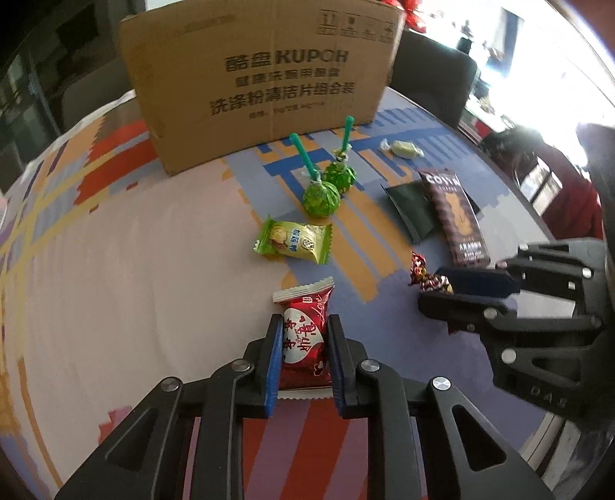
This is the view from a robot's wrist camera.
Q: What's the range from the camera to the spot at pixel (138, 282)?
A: 0.133m
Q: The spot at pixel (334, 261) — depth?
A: 0.149m
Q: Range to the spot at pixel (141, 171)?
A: 0.184m
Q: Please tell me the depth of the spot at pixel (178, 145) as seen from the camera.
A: 0.155m
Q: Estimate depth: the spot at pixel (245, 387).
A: 0.071m
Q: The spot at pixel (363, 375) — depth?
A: 0.073m
